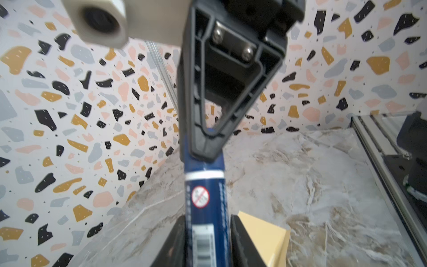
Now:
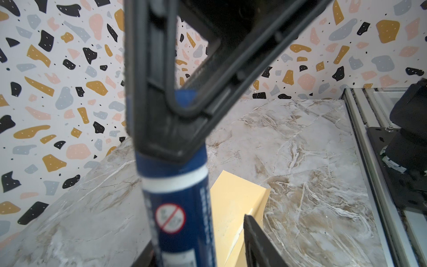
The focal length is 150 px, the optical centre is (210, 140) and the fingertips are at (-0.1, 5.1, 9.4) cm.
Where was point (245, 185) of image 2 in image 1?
[264, 227]
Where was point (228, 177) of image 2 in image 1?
[246, 218]
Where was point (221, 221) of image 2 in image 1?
out of view
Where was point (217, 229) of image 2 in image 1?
out of view
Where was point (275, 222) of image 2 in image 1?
out of view
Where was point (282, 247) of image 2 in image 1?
out of view
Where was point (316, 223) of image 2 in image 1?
out of view
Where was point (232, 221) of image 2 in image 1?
out of view
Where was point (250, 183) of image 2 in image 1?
[269, 224]
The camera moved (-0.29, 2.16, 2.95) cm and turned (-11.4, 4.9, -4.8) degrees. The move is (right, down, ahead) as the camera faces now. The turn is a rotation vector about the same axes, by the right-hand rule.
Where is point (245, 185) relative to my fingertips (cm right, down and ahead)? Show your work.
Match in image 1: (264, 227)
Lens distortion: small
With the camera's turn undone = (264, 227) rotated by (11.4, -4.9, 4.8) degrees = (240, 192)
Disparity in y = 192 - 185 = 7 px, too small to triangulate
Depth ≈ 33.2 cm
Right of the camera ≈ 7.7 cm
Down from the camera ≈ 9.4 cm
Offset = (right, down, depth) - fingertips = (7.7, 9.4, 33.2) - (-0.1, 5.1, 9.4) = (7.8, 4.3, 23.8) cm
If I closed now, would that point be between the fingertips? no
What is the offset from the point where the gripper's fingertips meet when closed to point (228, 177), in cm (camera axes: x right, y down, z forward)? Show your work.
Match in image 1: (246, 218)
Lens distortion: small
With the camera's turn undone = (246, 218) rotated by (11.4, -4.9, 4.8) degrees = (226, 184)
Disparity in y = 184 - 177 = 7 px, too small to triangulate
Depth ≈ 35.8 cm
Right of the camera ≈ 4.4 cm
Down from the camera ≈ 8.2 cm
Offset = (right, down, depth) - fingertips = (4.4, 8.2, 35.8) - (-0.1, 5.1, 9.4) = (4.5, 3.1, 26.4) cm
If I closed now, would that point be between the fingertips? no
